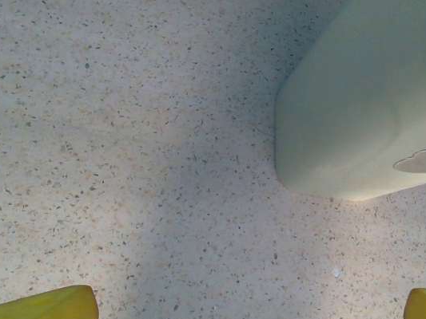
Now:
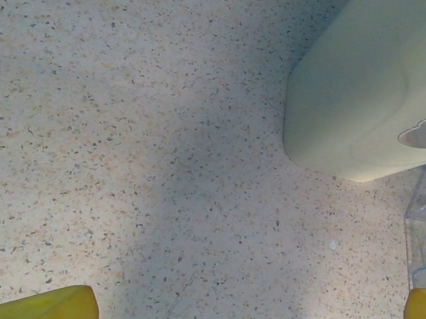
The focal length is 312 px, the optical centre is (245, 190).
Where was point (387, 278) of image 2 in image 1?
[395, 300]
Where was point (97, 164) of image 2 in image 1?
[82, 217]
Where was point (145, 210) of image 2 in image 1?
[136, 260]
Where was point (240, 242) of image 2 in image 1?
[238, 281]
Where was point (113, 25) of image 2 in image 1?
[86, 65]
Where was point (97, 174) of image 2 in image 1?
[81, 227]
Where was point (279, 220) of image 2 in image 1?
[277, 253]
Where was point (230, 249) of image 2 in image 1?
[228, 290]
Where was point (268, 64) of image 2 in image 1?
[254, 86]
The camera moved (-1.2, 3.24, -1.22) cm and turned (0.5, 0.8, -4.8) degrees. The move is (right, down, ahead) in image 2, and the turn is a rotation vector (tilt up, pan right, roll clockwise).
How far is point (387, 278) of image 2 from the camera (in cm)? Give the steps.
In image 1: (395, 300)
Lens distortion: small
With the camera's turn undone = (395, 300) rotated by (-0.5, -0.8, 4.8) degrees = (380, 314)
Disparity in y = 314 - 278 = 36 px
Pixels from centre = 314 - 190 = 124 px
Depth = (focal length * move down - pixels from centre * move ahead) / disparity = (312 * 3.24 - 124 * (-1.22)) / 36 = (1010.88 - (-151.28)) / 36 = 1162.16 / 36 = 32.3 cm
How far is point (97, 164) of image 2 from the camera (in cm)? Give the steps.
In image 1: (82, 217)
Lens distortion: small
With the camera's turn undone = (82, 217) rotated by (-0.5, -0.8, 4.8) degrees = (74, 206)
Disparity in y = 206 - 164 = 42 px
Pixels from centre = 206 - 190 = 16 px
Depth = (focal length * move down - pixels from centre * move ahead) / disparity = (312 * 3.24 - 16 * (-1.22)) / 42 = (1010.88 - (-19.52)) / 42 = 1030.4 / 42 = 24.5 cm
